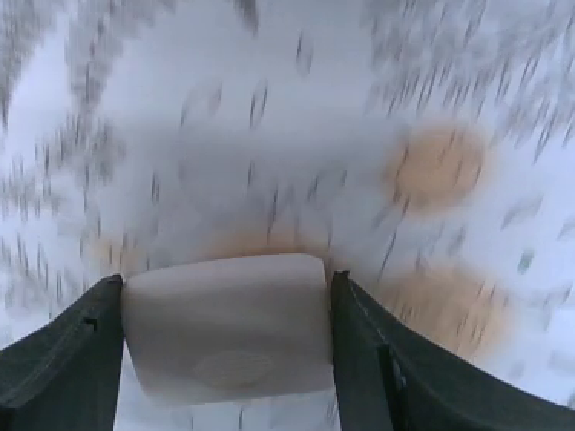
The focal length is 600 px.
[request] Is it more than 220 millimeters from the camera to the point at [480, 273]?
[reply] No.
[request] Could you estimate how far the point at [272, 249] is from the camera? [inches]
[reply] Somewhere near 5.9 inches.
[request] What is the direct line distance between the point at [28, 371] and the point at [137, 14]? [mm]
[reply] roughly 82 millimeters
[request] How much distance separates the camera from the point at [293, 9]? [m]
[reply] I'd estimate 0.128 meters.
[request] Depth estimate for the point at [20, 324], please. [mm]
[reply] Roughly 167 millimeters from the viewpoint.
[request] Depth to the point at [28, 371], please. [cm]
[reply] 8.5 centimeters from the camera.
